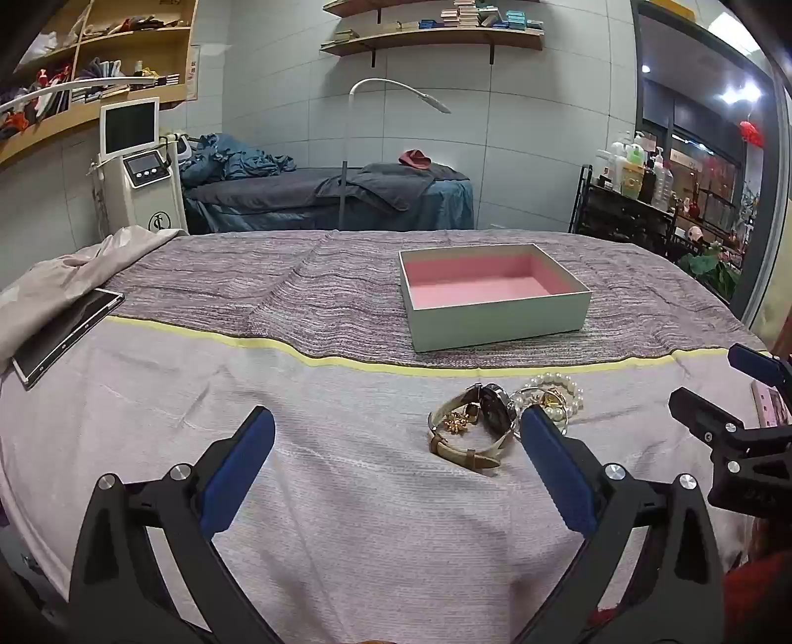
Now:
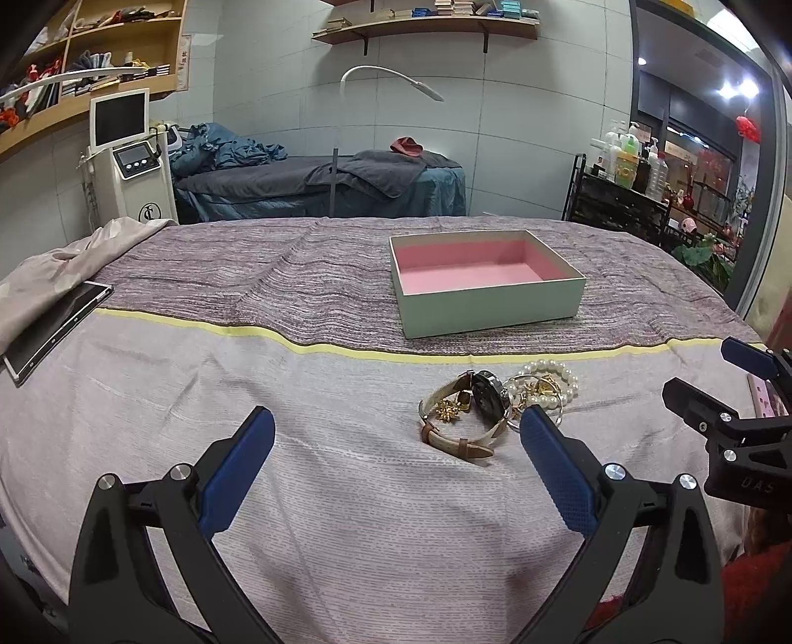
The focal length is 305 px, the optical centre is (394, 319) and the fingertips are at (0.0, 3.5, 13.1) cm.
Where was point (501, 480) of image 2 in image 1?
[506, 490]
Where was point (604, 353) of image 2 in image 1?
[609, 366]
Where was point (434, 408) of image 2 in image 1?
[442, 420]
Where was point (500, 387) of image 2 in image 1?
[507, 400]
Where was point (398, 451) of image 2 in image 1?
[408, 462]
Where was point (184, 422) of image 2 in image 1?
[196, 431]
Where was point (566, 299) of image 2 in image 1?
[572, 312]
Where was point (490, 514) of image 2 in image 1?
[496, 522]
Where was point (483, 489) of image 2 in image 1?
[489, 498]
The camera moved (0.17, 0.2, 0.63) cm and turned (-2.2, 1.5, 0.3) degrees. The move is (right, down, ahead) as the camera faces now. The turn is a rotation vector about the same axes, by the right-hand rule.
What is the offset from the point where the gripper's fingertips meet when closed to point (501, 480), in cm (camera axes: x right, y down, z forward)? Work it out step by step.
In image 1: (506, 490)
Lens distortion: too large to triangulate
Depth by eye ≈ 15.4 cm
Right of the camera ≈ 6.3 cm
Down from the camera ≈ 9.5 cm
Offset = (right, down, depth) − fingertips = (6.3, 9.5, 15.4) − (0.0, 3.5, 13.1) = (6.3, 6.0, 2.3) cm
Between the fingers? no
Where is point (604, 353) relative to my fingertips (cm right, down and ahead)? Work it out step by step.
In image 1: (609, 366)
Lens distortion: too large to triangulate
Depth by eye ≈ 24.7 cm
Right of the camera ≈ 20.6 cm
Down from the camera ≈ 3.3 cm
Offset = (right, down, depth) − fingertips = (20.6, 3.3, 24.7) − (0.0, 3.5, 13.1) = (20.6, -0.2, 11.6) cm
Between the fingers? no
